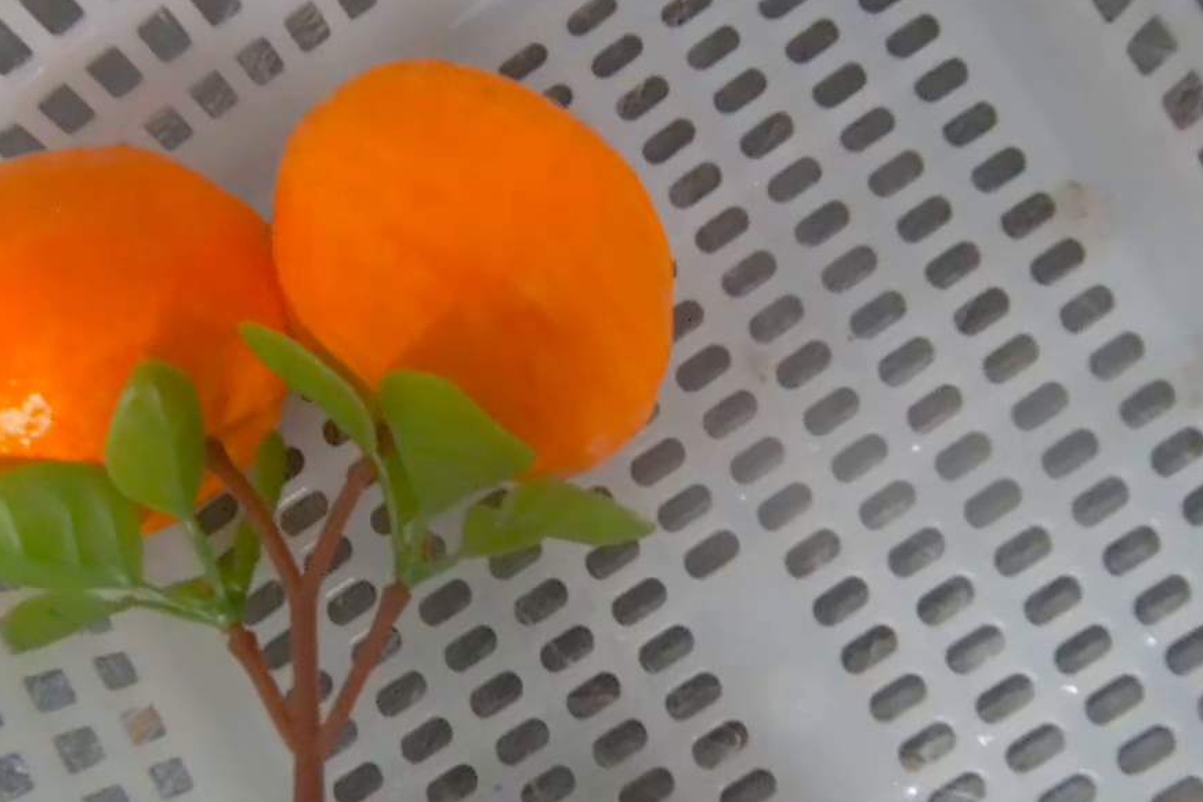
> how wide the orange at (474, 254) is? Give it in centimetres.
4.1cm.
> What's your best estimate of how long the orange at (474, 254) is? Give it in centimetres.
6.2cm.
